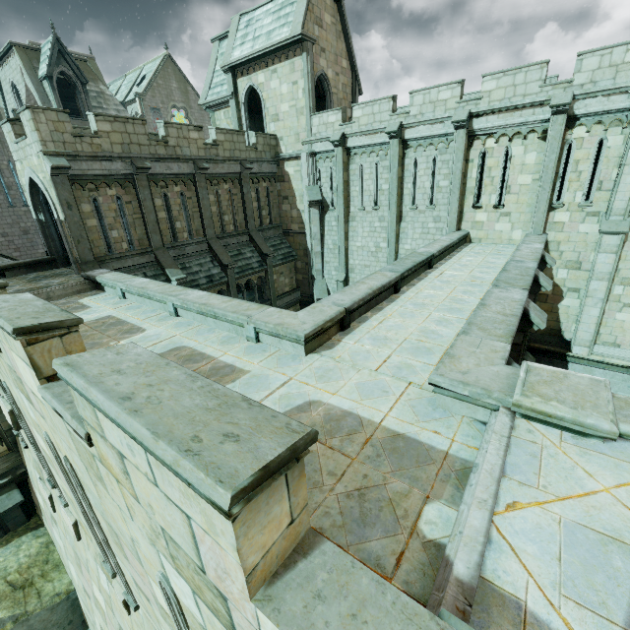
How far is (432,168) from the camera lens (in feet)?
53.1

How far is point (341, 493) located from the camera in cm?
349

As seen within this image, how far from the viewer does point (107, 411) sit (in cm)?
214

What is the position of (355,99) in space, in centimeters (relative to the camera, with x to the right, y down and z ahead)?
(290, -1526, 2234)

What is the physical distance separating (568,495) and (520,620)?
133 cm

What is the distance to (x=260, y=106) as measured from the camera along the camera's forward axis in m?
26.8

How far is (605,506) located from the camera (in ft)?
9.37

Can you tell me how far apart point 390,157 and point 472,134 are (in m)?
3.88

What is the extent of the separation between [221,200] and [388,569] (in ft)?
63.1

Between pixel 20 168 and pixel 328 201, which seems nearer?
pixel 20 168

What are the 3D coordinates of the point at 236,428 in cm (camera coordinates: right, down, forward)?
(-47, 69, 190)

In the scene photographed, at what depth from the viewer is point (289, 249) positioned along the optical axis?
22.8 m

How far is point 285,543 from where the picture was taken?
2023 millimetres

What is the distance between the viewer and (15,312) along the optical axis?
414cm

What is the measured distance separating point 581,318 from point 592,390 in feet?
43.0

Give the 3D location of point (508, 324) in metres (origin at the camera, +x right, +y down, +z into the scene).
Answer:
(3.62, 0.18, 5.90)

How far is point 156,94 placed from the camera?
4506 cm

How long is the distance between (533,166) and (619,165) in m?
2.85

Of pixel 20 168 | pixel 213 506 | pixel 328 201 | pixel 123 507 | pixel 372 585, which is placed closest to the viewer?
pixel 213 506

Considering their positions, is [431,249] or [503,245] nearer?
[431,249]

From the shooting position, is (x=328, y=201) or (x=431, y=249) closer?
(x=431, y=249)

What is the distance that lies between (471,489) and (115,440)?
3.31 metres

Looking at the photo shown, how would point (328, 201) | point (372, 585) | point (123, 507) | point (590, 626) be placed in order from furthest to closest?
point (328, 201) → point (123, 507) → point (590, 626) → point (372, 585)
